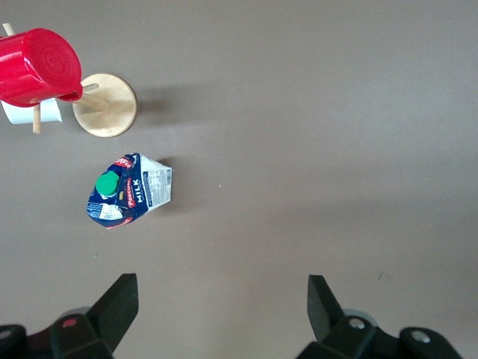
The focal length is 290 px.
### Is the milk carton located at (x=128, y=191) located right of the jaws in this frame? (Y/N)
N

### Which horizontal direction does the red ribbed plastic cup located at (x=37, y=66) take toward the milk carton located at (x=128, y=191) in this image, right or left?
Right

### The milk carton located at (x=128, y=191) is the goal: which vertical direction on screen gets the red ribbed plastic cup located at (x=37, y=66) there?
Down

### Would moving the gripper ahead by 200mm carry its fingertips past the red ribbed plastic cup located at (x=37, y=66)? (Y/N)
Y

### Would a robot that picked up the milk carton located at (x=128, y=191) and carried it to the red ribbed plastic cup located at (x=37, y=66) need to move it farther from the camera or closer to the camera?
Closer

